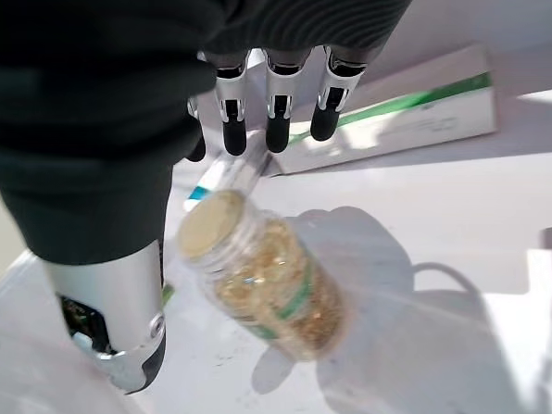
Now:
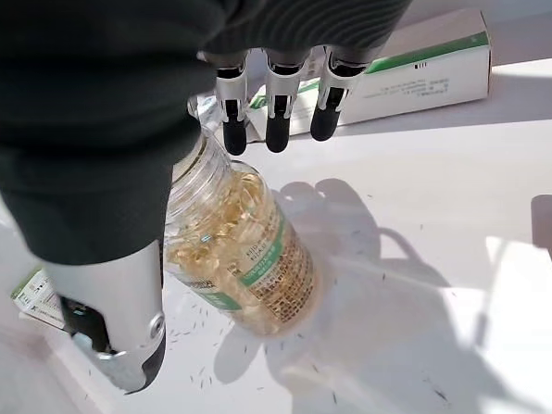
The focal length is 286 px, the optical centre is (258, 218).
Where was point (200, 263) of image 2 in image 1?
[244, 301]
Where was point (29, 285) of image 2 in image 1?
hidden
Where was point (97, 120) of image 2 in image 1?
on the gripper
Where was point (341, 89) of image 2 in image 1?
on the gripper
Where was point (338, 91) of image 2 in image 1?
on the gripper
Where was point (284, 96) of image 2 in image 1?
on the gripper
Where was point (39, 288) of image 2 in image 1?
hidden
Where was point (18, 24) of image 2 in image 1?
on the gripper
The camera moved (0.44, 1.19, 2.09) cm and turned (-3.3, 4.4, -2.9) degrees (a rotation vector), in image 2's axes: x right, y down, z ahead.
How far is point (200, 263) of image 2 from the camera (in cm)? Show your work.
Same point in image 1: (244, 301)
Lens distortion: small
Corrected for the turn = (244, 301) rotated by (3.3, -4.4, 2.9) degrees = (218, 283)
Shift in y = 283 − 263 = 20 px
Pixels from centre = 283 − 218 = 65 px
Depth = (focal length × move down − pixels from centre × move ahead) ÷ shift = (286 × 1.19 − 65 × 2.09) ÷ 20 = (340.34 − 135.85) ÷ 20 = 204.49 ÷ 20 = 10.2 cm
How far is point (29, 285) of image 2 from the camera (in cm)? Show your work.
Same point in image 1: hidden, so can't triangulate
Estimated depth ≈ 20.9 cm
